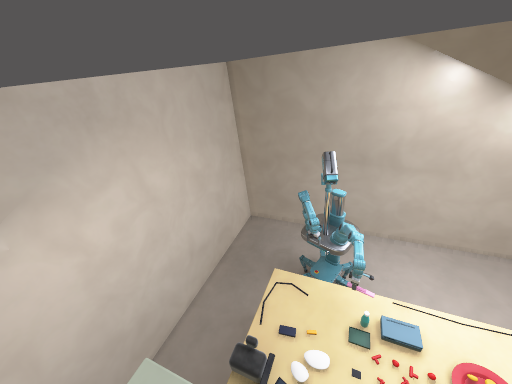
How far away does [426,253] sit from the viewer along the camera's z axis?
2.85 metres

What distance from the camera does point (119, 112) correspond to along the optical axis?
159.7 centimetres

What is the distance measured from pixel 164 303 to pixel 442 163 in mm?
3353

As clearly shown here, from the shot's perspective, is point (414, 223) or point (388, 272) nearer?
point (388, 272)

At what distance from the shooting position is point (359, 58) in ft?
7.26

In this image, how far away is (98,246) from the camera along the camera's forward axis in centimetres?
156.6

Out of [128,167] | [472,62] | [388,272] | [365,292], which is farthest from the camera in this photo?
[388,272]

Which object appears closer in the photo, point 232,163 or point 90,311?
point 90,311

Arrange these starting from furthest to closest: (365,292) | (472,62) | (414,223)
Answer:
(414,223)
(472,62)
(365,292)

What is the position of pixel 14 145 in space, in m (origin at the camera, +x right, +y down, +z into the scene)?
(-1.250, -0.241, 1.123)

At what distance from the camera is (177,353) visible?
86.08 inches

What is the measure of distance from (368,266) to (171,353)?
8.107 feet

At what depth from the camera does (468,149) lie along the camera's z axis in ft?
7.38

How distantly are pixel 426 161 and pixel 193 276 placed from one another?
119.01 inches

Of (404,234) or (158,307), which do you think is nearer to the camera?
(158,307)

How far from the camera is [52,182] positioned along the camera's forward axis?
1.28 metres

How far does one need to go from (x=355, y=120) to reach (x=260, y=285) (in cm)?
230.2

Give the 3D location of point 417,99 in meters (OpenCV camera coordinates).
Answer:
(1.640, -0.939, 2.201)

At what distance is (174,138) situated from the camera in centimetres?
211.0

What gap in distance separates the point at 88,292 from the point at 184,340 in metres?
1.21

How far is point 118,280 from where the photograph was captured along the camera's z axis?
5.703 feet

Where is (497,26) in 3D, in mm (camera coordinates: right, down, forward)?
(1963, -1345, 1762)

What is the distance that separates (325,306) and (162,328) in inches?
66.92
